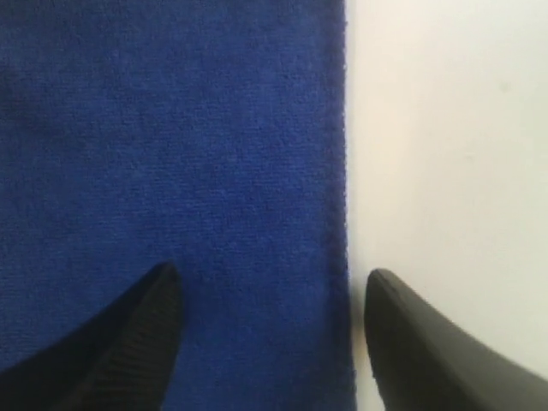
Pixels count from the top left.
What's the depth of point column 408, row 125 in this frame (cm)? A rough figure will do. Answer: 13 cm.
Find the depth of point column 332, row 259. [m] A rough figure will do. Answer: 0.13 m.
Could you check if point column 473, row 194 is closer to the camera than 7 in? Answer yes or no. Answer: Yes.
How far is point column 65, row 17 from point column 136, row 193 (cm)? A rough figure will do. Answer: 5 cm.
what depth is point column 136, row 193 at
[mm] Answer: 123 mm.
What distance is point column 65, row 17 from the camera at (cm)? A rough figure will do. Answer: 12 cm.
